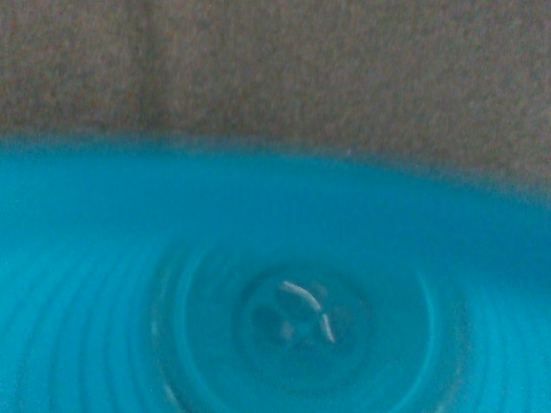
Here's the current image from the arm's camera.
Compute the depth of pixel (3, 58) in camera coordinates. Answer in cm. 13.9
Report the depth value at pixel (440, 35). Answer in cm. 13.8
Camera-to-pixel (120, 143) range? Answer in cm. 13.8
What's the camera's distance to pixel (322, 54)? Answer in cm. 13.8
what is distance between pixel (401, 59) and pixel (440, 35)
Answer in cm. 1.1
